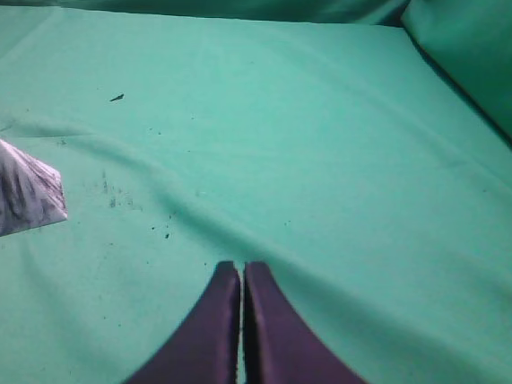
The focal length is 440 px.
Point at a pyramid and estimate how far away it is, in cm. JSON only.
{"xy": [21, 197], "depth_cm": 30.4}
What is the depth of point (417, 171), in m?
0.374
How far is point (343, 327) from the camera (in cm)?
25.6
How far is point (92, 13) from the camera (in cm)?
66.9
